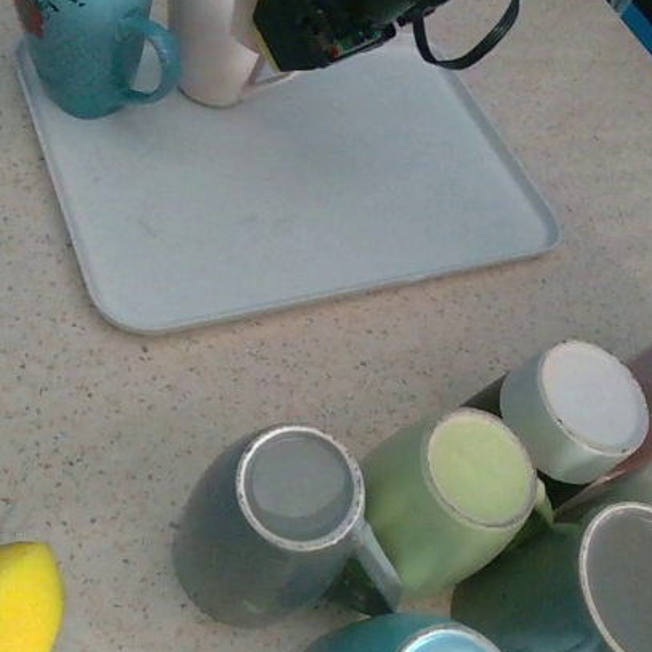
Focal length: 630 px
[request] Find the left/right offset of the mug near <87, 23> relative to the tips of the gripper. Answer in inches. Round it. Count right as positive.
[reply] -6
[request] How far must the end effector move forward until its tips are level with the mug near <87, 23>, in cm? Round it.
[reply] 33
